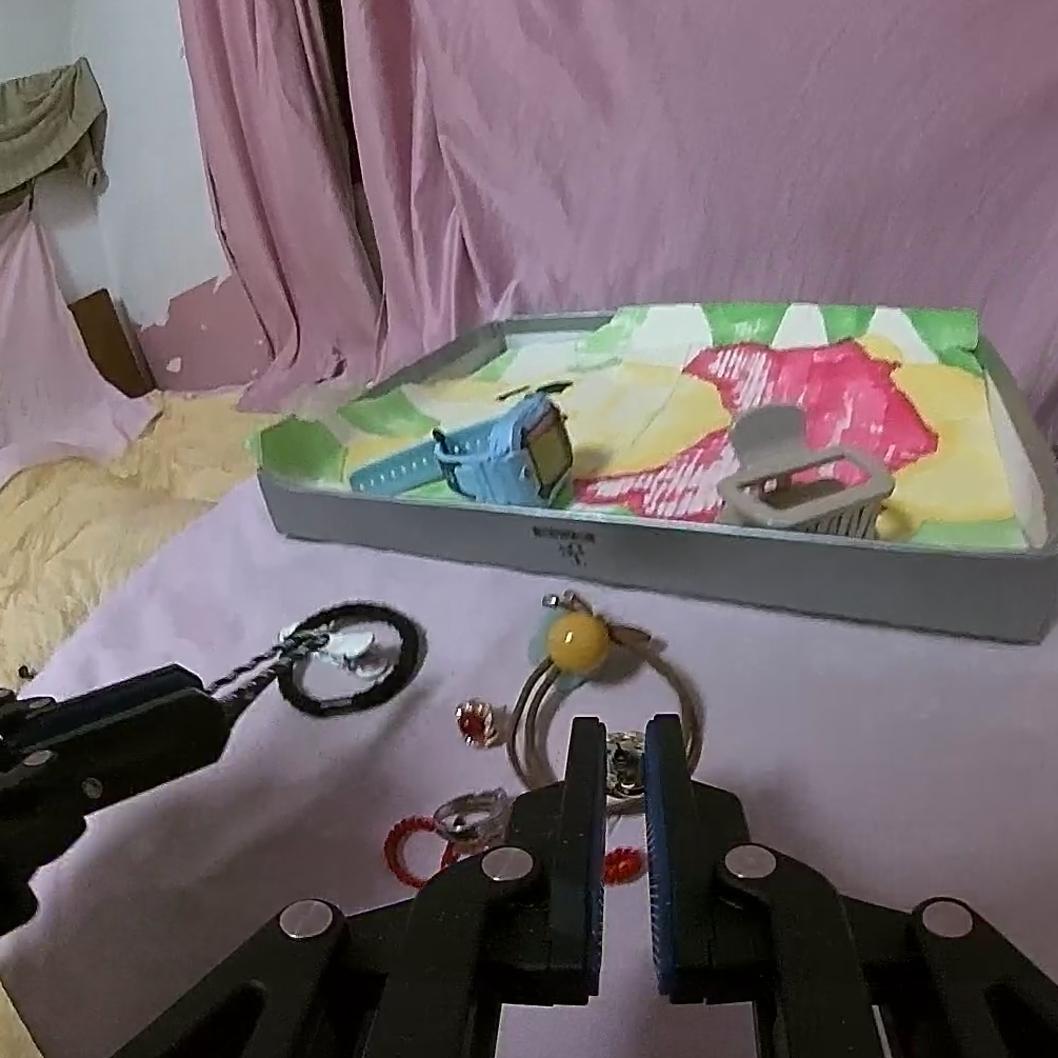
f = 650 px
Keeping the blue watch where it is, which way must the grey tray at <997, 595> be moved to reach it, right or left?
Left.
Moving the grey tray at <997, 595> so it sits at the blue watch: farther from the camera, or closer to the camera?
Farther.
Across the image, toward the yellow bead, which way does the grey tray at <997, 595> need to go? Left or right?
Left.
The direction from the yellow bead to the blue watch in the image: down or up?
Up.
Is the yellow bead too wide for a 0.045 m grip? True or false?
False.
